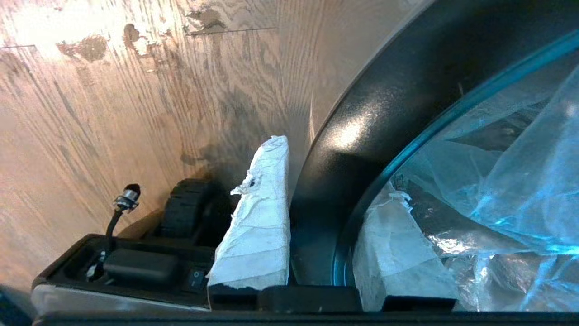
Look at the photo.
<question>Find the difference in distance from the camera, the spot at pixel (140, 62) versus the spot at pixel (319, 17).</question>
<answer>0.082 meters</answer>
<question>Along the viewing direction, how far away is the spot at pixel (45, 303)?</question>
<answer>0.368 meters</answer>
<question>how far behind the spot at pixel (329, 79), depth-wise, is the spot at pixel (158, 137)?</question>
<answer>0.122 meters</answer>
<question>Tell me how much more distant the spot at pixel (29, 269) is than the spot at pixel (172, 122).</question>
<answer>0.477 meters</answer>
